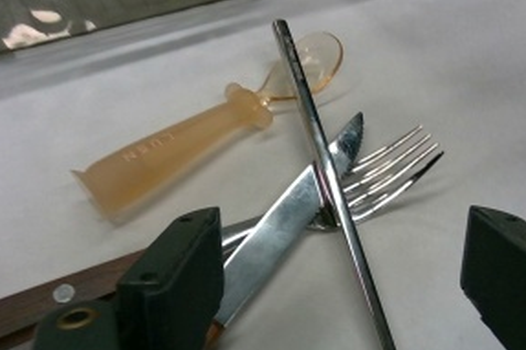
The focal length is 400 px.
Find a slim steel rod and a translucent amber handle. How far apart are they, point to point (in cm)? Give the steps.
Slim steel rod: at (330, 189), depth ≈ 15.7 cm
Translucent amber handle: at (143, 164), depth ≈ 14.4 cm
Offset in the image plane ≈ 6.9 cm
Depth offset = 15.7 - 14.4 = 1.3 cm
Straight-line distance = √(offset in the image plane² + depth offset²) = √(6.9² + 1.3²) = 7.0 cm
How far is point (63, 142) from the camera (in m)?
0.161
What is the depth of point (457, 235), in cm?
16.2
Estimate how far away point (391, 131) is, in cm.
18.8
